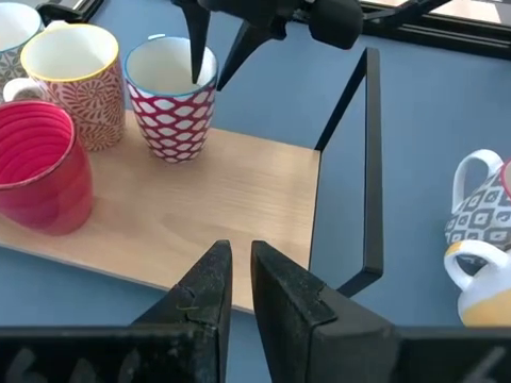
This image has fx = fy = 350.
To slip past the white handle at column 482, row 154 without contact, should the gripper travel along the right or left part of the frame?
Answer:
left
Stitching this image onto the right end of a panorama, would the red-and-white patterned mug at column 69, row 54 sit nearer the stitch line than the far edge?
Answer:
yes
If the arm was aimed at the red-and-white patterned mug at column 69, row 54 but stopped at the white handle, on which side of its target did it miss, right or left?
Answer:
right
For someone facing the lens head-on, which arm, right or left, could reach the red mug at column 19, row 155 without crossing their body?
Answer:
right
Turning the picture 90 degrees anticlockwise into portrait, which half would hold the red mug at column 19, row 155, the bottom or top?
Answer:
bottom
